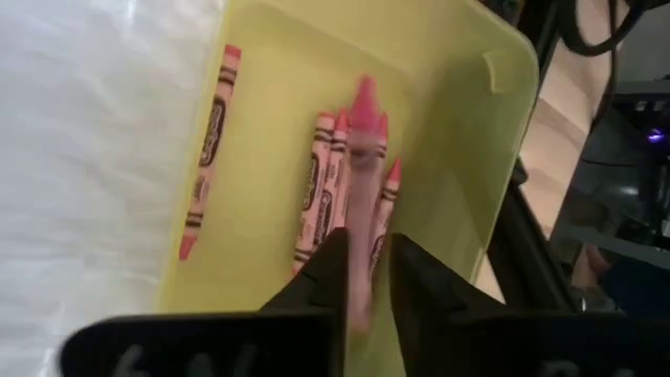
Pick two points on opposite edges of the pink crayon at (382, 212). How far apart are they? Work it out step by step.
Actual span ≈ 5.8 cm
Opposite edges: (370, 256), (398, 158)
Span in pixels = √((398 − 370)² + (256 − 158)²) = 102 px
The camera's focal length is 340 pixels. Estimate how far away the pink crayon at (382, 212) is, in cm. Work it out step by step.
Depth = focal length × actual span ÷ span in pixels = 340 × 5.8 ÷ 102 = 19.3 cm
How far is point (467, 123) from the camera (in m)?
0.170
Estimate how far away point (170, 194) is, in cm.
14.8
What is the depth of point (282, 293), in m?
0.066
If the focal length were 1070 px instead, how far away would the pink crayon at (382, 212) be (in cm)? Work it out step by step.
Depth = focal length × actual span ÷ span in pixels = 1070 × 5.8 ÷ 102 = 60.8 cm
